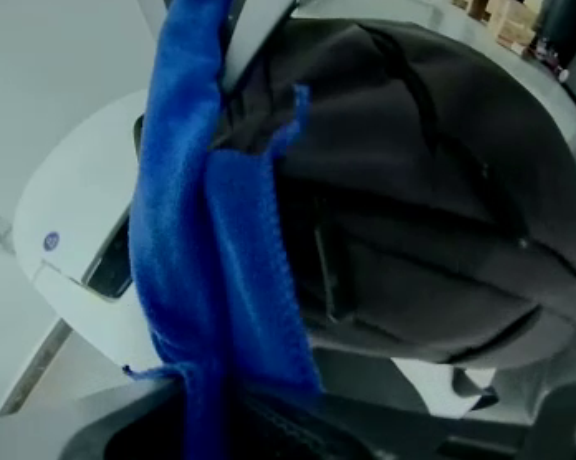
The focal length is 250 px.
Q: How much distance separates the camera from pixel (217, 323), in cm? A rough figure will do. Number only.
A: 10
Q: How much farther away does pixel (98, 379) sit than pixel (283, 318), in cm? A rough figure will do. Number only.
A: 41
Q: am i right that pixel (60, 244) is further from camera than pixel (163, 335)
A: Yes
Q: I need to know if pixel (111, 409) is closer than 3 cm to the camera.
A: No
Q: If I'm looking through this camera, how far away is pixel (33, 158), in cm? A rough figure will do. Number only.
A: 31
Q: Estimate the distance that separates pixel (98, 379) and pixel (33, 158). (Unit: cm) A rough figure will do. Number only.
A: 63
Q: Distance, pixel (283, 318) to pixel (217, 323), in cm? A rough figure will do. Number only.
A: 3
